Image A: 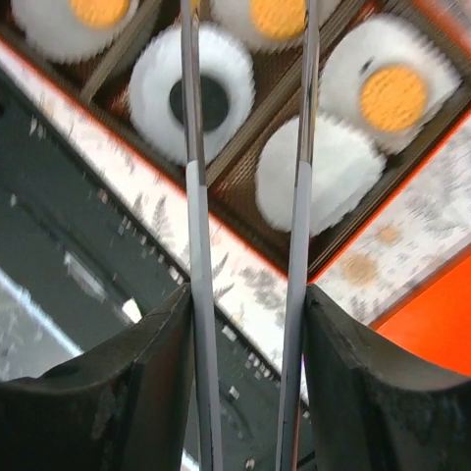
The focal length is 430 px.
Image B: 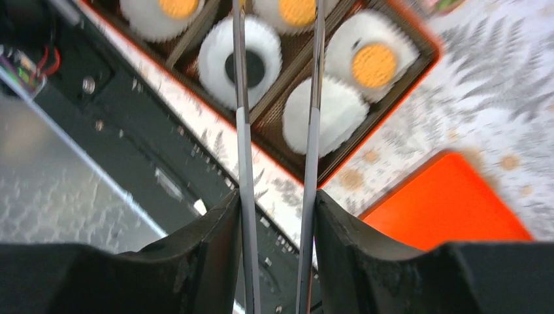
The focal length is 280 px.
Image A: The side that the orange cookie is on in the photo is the right.
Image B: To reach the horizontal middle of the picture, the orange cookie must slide left.
